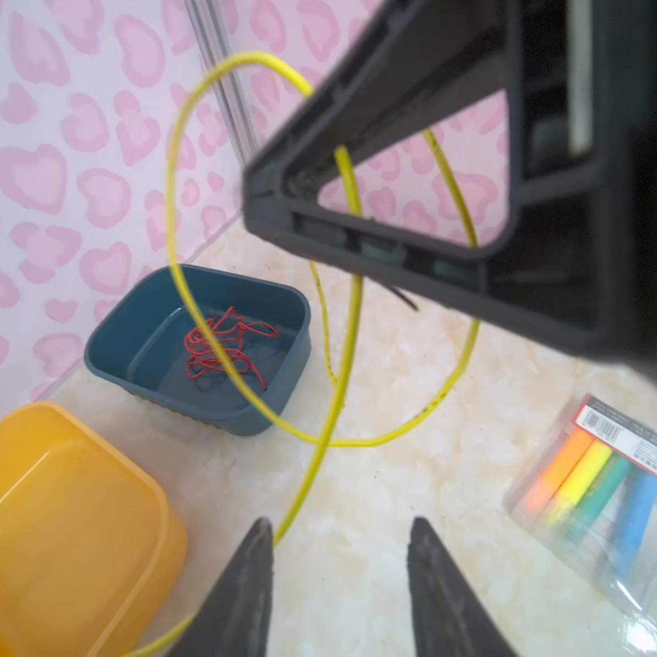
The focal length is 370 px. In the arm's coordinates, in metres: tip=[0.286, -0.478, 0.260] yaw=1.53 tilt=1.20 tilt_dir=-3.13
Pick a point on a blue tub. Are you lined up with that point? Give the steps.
Blue tub: at (191, 412)
Where the gripper would land, going straight down: (381, 634)
Offset right in the image ≈ -0.159 m
Offset up in the image ≈ 0.151 m
Image right, in the arm's axes = (cos(yaw), sin(yaw)) = (cos(1.53), sin(1.53)) = (0.041, 0.999)
Image up, in the arm's axes = (-sin(yaw), cos(yaw)) = (-0.999, 0.041)
Move = offset right · image right + offset up · image up = -0.159 · (0.041, 0.999) + 0.151 · (-0.999, 0.041) = (-0.157, -0.153) m
Goal = tip + move = (0.286, -0.478) + (-0.157, -0.153) = (0.129, -0.631) m
Length of the move = √((-0.157)² + (-0.153)²) = 0.219 m
Lined up (within 0.02 m)? 0.219 ≥ 0.02, so no
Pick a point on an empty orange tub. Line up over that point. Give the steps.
Empty orange tub: at (25, 541)
Where the gripper would land, going straight down: (381, 634)
Offset right in the image ≈ -0.335 m
Offset up in the image ≈ 0.072 m
Image right, in the arm's axes = (cos(yaw), sin(yaw)) = (cos(1.53), sin(1.53)) = (0.041, 0.999)
Image up, in the arm's axes = (-sin(yaw), cos(yaw)) = (-0.999, 0.041)
Move = offset right · image right + offset up · image up = -0.335 · (0.041, 0.999) + 0.072 · (-0.999, 0.041) = (-0.086, -0.332) m
Goal = tip + move = (0.286, -0.478) + (-0.086, -0.332) = (0.200, -0.810) m
Length of the move = √((-0.086)² + (-0.332)²) = 0.343 m
Lined up already (within 0.02 m)? 0.343 ≥ 0.02, so no
